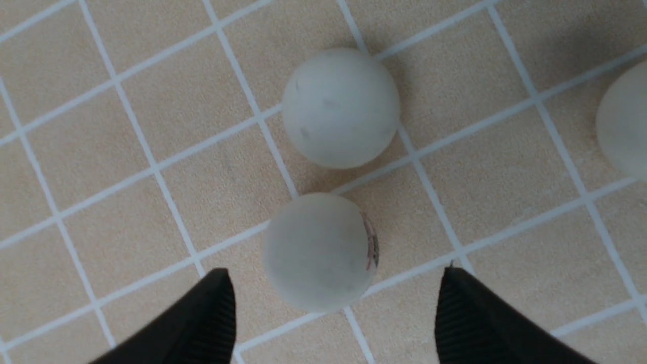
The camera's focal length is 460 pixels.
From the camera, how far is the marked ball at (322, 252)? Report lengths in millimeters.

Somewhere near 137 mm.

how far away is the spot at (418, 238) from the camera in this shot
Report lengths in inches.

I'd estimate 6.7 in.

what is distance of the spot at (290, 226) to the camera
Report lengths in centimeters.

Around 14.3 cm.

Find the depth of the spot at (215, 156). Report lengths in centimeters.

18.0 cm from the camera.

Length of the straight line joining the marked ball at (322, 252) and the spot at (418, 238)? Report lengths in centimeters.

Around 4.8 cm.

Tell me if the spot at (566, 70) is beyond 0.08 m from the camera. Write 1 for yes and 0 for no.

1

